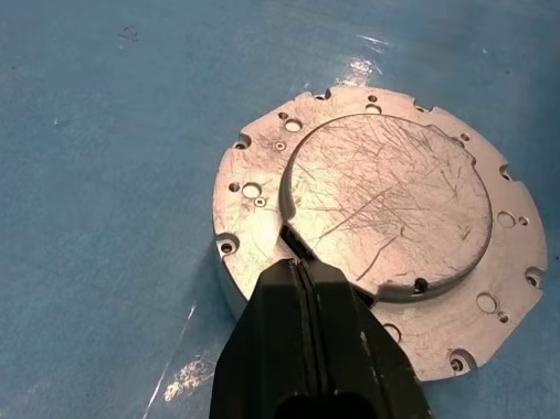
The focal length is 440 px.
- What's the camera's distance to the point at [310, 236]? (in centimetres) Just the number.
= 10.8
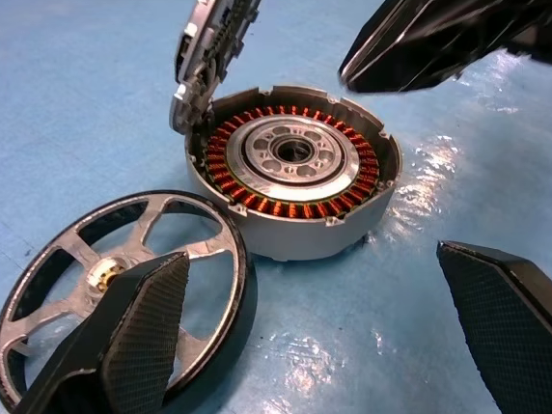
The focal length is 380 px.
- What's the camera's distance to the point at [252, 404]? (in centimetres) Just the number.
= 12.5
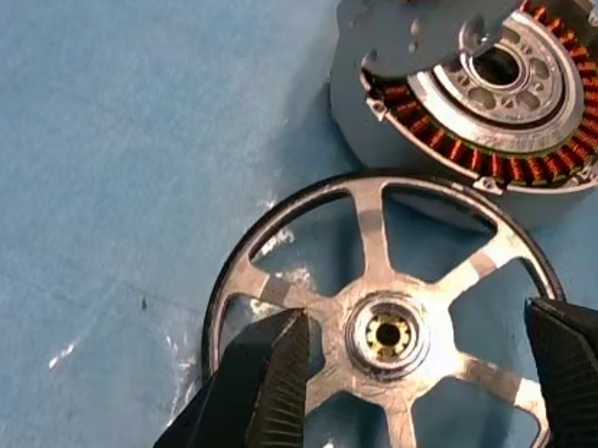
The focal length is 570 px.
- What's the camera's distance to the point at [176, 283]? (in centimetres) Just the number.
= 15.2
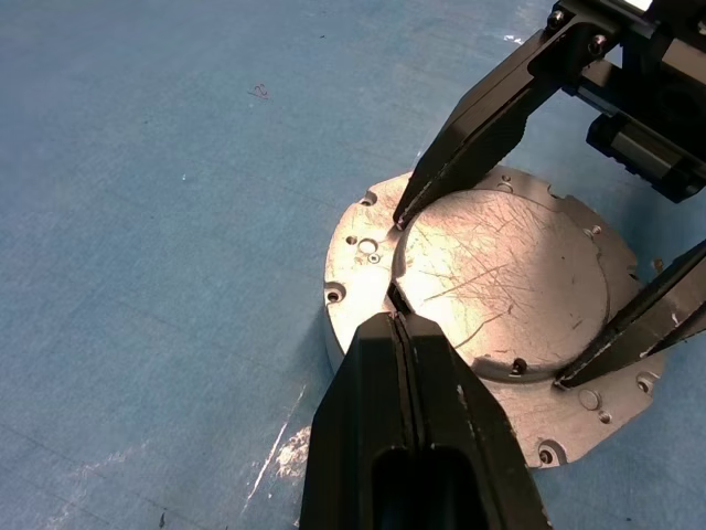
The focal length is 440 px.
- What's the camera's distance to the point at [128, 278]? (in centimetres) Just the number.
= 16.8
